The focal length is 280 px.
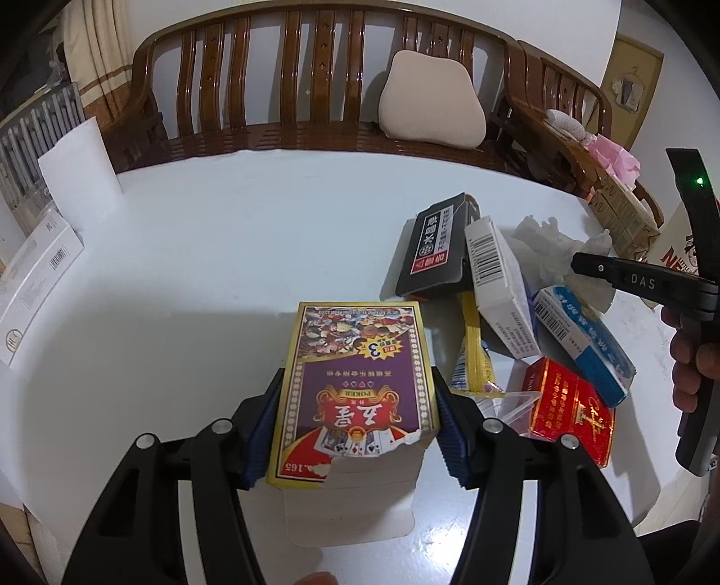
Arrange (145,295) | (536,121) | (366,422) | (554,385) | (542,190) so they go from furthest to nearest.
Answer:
(536,121), (542,190), (145,295), (554,385), (366,422)

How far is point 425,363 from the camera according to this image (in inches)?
4.22

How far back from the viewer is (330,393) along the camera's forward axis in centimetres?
9.7

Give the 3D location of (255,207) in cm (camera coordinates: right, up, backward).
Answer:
(-9.8, 9.1, -24.1)

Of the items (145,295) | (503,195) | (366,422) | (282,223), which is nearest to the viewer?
(366,422)

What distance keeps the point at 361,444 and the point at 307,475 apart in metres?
0.021

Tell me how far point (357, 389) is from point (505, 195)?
327 mm

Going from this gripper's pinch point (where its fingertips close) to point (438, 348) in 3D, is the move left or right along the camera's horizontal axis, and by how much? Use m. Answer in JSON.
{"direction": "right", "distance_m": 0.054}

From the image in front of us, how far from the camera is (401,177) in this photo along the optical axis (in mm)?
292

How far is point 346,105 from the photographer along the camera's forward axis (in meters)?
0.866

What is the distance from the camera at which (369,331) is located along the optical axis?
0.392 ft

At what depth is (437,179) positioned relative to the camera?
29.8 centimetres

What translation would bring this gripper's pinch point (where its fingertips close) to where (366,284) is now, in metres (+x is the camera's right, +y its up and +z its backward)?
(0.006, 0.048, -0.069)

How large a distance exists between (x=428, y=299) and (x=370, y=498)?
0.137 metres

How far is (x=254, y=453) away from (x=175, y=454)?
0.027m

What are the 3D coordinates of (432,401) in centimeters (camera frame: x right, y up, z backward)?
(2.7, -3.6, -9.4)

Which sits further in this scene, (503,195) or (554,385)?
(503,195)

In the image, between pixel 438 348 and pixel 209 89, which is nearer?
pixel 438 348

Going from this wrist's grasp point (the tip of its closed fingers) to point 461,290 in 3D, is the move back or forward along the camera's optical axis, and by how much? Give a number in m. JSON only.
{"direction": "forward", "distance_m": 0.025}

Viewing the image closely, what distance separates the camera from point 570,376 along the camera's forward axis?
14.3 centimetres

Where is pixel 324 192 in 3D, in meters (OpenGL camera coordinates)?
(-0.034, 0.110, -0.261)

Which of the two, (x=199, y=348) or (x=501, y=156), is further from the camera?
(x=501, y=156)

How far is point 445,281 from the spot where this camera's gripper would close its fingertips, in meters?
0.073

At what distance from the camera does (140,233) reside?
0.215 metres

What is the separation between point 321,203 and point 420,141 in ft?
2.728

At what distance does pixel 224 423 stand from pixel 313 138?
3.224 feet

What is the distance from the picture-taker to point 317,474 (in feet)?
0.244
